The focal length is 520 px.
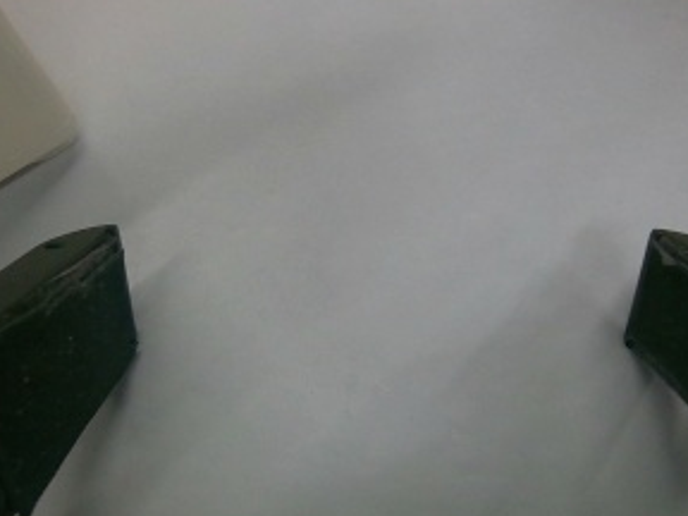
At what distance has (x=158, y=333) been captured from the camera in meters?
0.097

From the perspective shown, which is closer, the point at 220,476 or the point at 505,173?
the point at 220,476

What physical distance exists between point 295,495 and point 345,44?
10.0cm

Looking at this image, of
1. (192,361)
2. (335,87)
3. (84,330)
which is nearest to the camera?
(84,330)

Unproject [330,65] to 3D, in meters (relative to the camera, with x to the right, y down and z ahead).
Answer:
(-0.003, -0.046, 0.123)

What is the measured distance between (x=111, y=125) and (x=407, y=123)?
0.066 meters

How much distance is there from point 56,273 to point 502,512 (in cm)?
7.9

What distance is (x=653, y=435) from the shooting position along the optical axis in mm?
91

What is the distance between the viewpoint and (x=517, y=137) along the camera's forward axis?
0.117 metres

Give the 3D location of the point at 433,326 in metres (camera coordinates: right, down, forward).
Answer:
(0.017, 0.013, 0.099)

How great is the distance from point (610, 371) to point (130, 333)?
0.088 meters

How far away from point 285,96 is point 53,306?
0.238 feet

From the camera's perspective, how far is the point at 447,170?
0.113 m

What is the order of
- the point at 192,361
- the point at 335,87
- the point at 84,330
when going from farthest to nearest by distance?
the point at 335,87 > the point at 192,361 > the point at 84,330

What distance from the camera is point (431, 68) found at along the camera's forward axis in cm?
12.4

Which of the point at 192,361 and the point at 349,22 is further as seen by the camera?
the point at 349,22

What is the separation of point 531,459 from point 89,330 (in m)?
0.075

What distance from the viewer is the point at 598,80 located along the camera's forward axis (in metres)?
0.124

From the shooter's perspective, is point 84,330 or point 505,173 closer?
point 84,330

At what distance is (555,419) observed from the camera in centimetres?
9.2

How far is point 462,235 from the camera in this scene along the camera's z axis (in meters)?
0.106

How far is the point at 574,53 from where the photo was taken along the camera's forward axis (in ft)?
0.417

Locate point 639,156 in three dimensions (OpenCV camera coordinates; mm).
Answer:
(66, -23, 116)
